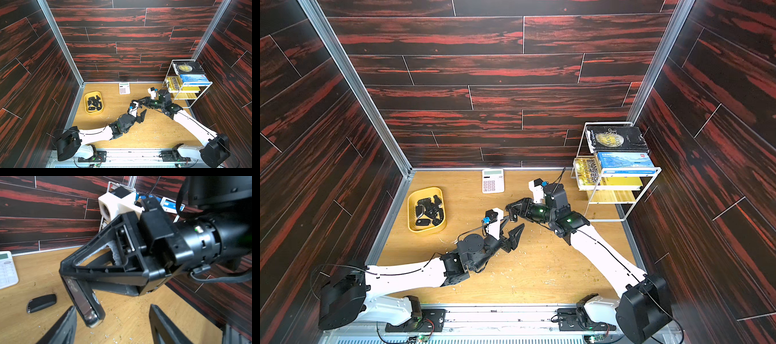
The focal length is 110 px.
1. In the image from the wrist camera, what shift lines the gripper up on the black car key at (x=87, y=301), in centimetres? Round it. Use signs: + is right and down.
[-2, -1]
